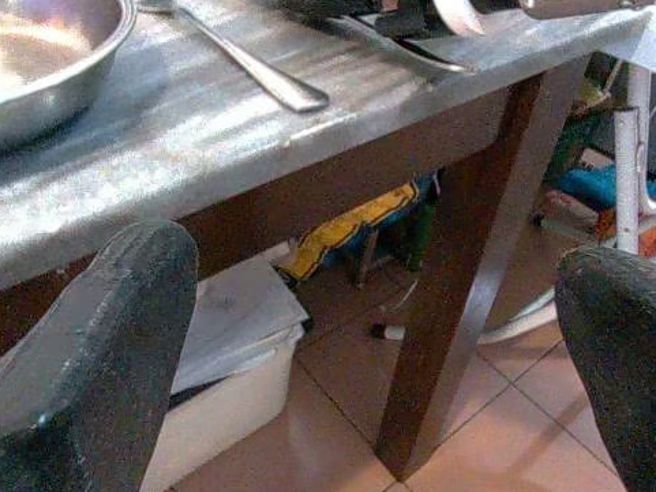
**At what distance from the camera does the spot at (468, 42) appear?
A: 11.7 inches B: 7.8 inches**
A

**In terms of distance from the camera, by what margin does the spot at (532, 335) exceed the spot at (562, 454)?
A: 10.8 inches B: 6.4 inches**
B

**For this image, determine the depth of the spot at (310, 386).
A: 37.9 inches B: 22.3 inches**
A

**Compare the depth of the spot at (428, 348) and the spot at (117, 158). Which is farther?
A: the spot at (428, 348) B: the spot at (117, 158)**
A

**If you stretched a string from the spot at (428, 348) straight to the spot at (310, 386), how long would it be?
A: 15.1 inches B: 31.1 inches C: 131.0 inches D: 63.8 inches**
A

**what depth is the spot at (132, 436) at
A: 1.5 inches B: 3.0 inches**
B

